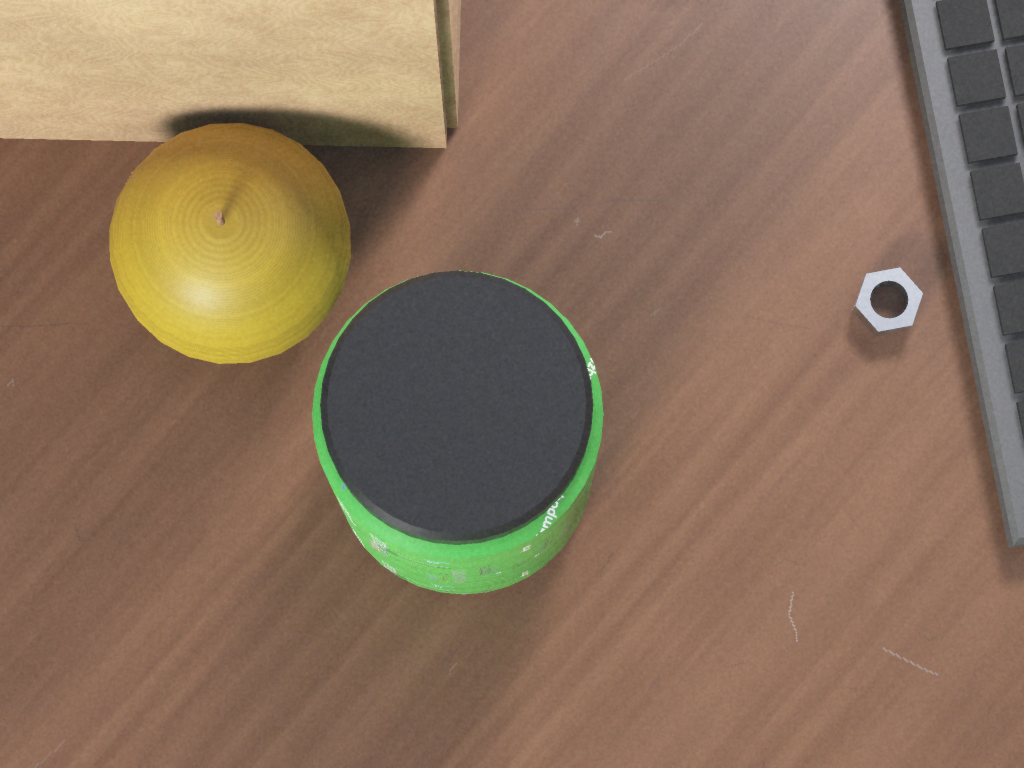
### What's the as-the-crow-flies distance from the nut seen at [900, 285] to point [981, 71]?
7.4cm

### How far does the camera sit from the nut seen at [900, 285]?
104.6cm

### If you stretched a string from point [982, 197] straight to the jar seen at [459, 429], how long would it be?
23.2cm

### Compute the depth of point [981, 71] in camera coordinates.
104.8cm

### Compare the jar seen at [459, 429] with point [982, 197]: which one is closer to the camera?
the jar seen at [459, 429]

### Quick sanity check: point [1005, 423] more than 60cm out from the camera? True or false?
true

